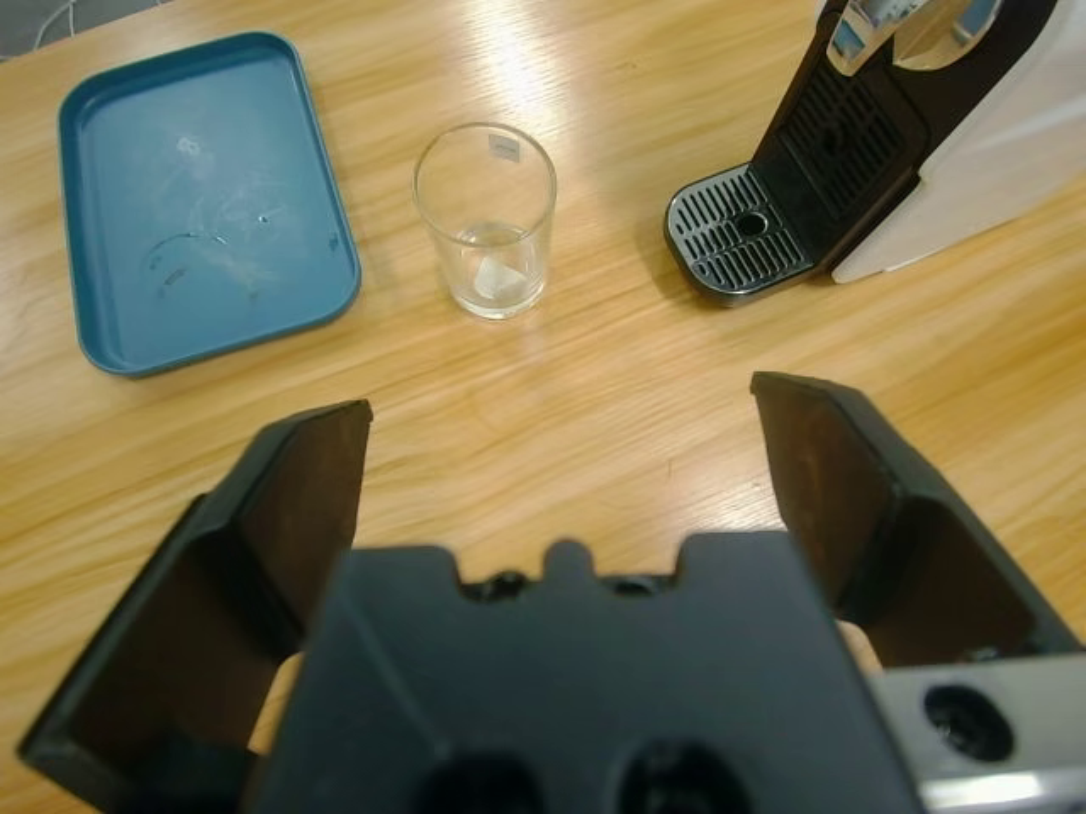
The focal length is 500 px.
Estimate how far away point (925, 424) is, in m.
0.321
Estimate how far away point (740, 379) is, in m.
0.322
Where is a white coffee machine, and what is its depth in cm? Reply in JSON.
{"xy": [951, 121], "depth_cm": 20.9}
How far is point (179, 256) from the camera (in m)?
0.321
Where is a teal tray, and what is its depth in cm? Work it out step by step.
Pixel: (185, 185)
Edge pixels: (67, 240), (329, 164)
Span in pixels = sqrt((329 - 67)^2 + (240 - 164)^2) = 273 px
Real span: about 17.2 cm
Distance from the camera = focal length * real span / span in pixels = 500 * 17.2 / 273 = 31.5 cm
